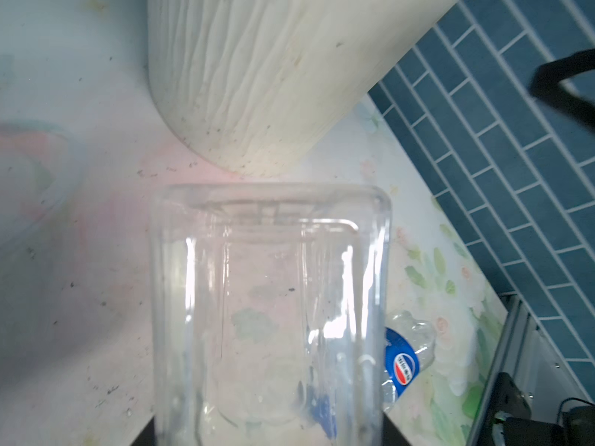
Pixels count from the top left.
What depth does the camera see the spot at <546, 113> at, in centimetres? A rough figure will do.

approximately 47 cm

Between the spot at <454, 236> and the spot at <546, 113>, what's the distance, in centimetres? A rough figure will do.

approximately 22 cm

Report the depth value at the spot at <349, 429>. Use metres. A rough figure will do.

approximately 0.08 m

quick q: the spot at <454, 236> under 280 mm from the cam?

no

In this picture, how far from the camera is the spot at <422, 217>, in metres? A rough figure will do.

approximately 0.50 m

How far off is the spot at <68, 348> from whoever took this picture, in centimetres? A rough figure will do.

approximately 16 cm

